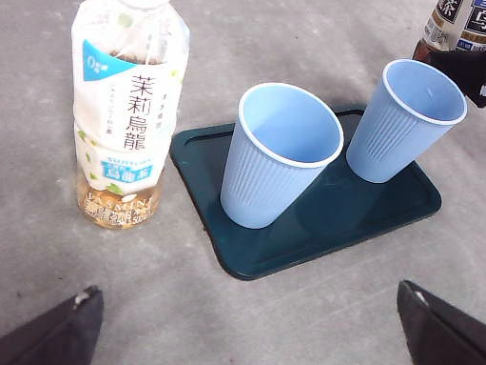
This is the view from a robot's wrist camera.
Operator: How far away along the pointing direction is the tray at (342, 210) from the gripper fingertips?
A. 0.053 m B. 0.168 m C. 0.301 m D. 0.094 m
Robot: C. 0.301 m
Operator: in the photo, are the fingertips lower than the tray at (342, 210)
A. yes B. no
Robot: A. yes
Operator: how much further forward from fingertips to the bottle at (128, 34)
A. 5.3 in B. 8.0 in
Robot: A. 5.3 in
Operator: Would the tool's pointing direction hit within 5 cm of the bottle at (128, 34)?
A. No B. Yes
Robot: A. No
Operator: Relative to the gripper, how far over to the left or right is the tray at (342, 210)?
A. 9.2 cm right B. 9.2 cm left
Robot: A. 9.2 cm right
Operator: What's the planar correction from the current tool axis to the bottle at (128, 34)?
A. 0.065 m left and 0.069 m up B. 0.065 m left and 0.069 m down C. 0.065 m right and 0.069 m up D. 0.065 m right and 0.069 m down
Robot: A. 0.065 m left and 0.069 m up
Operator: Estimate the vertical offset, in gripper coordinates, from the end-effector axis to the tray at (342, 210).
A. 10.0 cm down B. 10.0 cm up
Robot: A. 10.0 cm down
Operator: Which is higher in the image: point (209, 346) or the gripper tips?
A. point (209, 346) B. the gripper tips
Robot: B. the gripper tips
